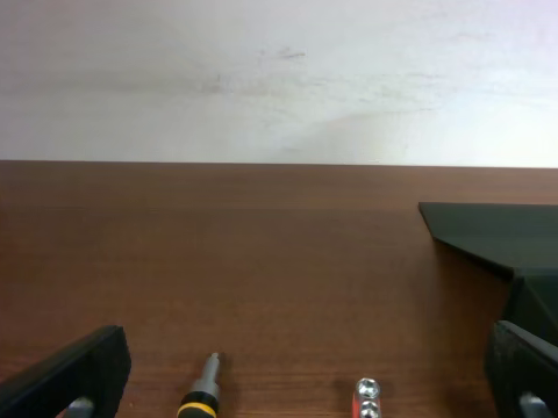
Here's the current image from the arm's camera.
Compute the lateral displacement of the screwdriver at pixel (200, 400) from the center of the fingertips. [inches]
2.7 in to the left
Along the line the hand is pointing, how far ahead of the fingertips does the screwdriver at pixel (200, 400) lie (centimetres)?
9.1 cm
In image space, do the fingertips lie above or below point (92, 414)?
above
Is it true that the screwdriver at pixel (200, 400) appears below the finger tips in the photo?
yes
